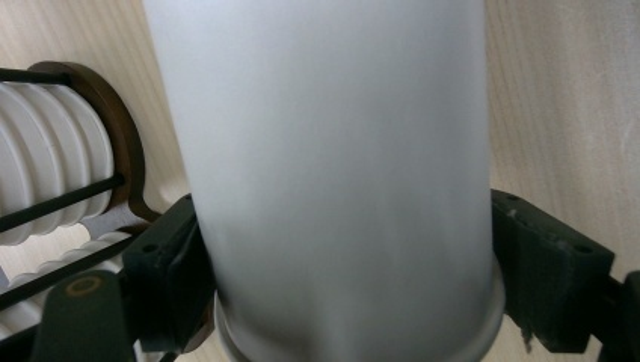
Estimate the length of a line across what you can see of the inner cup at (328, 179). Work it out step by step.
Physical size ≈ 5.3 cm
Opposite edges: (191, 188), (487, 169)
Apparent size = √((487 − 191)² + (188 − 169)²) = 297 px
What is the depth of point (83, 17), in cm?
18.2
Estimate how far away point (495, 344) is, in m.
0.149
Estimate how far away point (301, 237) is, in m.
0.050
